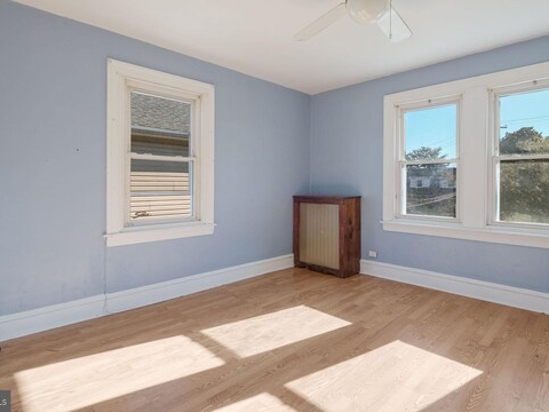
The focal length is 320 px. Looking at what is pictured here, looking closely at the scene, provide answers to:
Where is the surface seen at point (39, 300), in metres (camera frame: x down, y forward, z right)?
(0.73, 2.74, -1.80)

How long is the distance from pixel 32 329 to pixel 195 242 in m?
1.44

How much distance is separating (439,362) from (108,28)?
3.67 metres

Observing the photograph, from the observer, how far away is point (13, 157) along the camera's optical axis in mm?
2610

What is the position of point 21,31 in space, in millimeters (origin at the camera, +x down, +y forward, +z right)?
(-1290, 2621, -1851)

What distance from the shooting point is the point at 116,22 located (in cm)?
284

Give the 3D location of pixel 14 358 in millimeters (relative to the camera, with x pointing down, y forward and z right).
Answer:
(988, 2296, -1662)

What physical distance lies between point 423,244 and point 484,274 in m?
0.67

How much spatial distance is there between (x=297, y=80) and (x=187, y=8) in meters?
1.81

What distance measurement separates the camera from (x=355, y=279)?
3834mm

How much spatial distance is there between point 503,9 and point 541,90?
943mm

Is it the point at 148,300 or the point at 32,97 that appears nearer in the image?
the point at 32,97

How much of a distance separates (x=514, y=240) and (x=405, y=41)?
211cm

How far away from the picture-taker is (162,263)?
3348mm

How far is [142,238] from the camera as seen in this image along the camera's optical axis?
3207 millimetres

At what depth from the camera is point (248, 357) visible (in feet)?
7.08

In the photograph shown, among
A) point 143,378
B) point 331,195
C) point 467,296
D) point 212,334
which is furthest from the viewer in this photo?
point 331,195

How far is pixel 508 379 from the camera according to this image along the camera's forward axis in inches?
69.2

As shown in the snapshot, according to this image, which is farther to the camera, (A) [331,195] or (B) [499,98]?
(A) [331,195]

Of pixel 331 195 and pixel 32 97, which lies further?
pixel 331 195

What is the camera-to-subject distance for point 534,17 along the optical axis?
7.59 feet

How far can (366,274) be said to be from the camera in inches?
159

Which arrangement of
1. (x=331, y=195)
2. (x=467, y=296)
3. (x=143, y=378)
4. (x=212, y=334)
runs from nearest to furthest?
(x=143, y=378) → (x=212, y=334) → (x=467, y=296) → (x=331, y=195)
